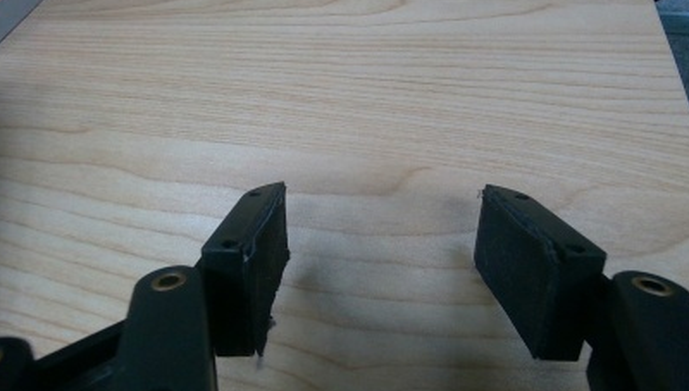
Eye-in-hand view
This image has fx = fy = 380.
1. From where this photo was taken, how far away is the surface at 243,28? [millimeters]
181 millimeters.
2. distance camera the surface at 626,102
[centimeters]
14.0 centimeters.
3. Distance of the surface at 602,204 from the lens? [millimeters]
119 millimeters.
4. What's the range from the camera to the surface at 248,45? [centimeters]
17.4 centimeters.
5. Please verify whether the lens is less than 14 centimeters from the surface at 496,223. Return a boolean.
True
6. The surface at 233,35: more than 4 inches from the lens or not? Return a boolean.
True
